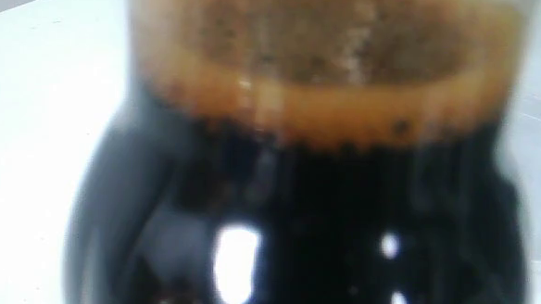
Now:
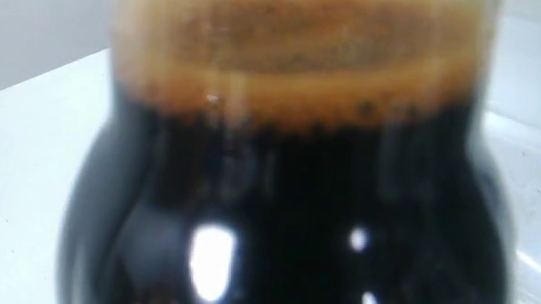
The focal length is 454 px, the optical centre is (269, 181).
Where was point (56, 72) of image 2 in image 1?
out of view
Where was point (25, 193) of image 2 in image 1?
out of view
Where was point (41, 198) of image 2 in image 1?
out of view
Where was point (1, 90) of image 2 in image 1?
out of view
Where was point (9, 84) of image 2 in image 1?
out of view
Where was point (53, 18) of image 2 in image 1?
out of view
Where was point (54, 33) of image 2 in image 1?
out of view
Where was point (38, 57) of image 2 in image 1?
out of view
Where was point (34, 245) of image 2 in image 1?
out of view
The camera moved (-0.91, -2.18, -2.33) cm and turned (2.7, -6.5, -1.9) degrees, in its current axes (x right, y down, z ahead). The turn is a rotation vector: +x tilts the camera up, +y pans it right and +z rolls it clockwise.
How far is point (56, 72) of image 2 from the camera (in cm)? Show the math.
In image 1: out of view, so can't triangulate
Depth: about 57.2 cm
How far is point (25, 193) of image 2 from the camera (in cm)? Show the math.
In image 1: out of view, so can't triangulate
Depth: about 39.3 cm
